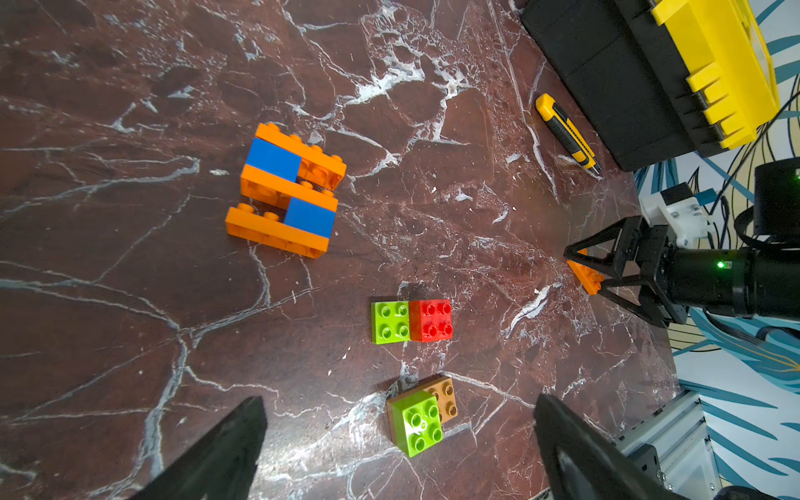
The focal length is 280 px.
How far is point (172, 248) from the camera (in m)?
0.181
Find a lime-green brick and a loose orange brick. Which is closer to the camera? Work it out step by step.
Lime-green brick: at (389, 322), depth ≈ 23.5 cm
Loose orange brick: at (587, 277), depth ≈ 39.0 cm
Comparison: 23.5 < 39.0
Answer: lime-green brick
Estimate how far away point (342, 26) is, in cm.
27.3
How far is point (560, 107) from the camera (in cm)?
41.2
